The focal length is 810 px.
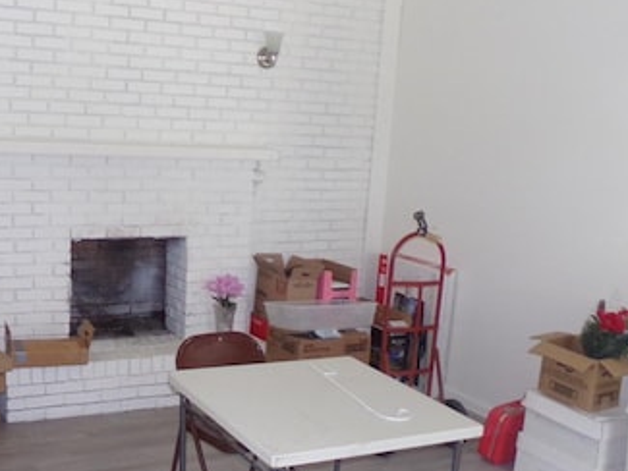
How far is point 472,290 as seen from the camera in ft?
17.4

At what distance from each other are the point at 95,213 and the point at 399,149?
2260mm

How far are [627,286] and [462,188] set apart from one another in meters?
1.33

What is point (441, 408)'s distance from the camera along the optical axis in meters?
3.21

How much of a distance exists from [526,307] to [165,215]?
228 centimetres

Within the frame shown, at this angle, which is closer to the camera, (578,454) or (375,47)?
(578,454)

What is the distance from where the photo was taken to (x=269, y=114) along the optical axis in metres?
5.56

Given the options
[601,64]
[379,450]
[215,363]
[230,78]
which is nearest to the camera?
[379,450]

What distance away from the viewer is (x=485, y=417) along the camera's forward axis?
203 inches

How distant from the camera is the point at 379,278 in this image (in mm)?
5628

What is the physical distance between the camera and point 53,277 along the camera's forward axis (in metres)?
4.77

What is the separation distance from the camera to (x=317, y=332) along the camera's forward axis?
192 inches

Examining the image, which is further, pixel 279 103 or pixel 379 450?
pixel 279 103

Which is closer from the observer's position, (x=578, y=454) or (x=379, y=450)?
(x=379, y=450)

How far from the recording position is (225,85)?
5354 mm

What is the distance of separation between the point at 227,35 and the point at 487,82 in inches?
66.3

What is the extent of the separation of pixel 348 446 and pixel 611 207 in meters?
2.37

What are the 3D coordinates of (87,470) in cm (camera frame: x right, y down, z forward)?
(-117, 122, 409)

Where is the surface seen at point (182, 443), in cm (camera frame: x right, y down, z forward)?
(-56, 89, 341)

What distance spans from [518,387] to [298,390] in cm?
214

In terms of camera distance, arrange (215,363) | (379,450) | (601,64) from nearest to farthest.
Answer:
(379,450) → (215,363) → (601,64)

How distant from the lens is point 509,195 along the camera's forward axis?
5014 mm

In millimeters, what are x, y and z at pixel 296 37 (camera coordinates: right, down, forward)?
(-126, -1349, 5585)
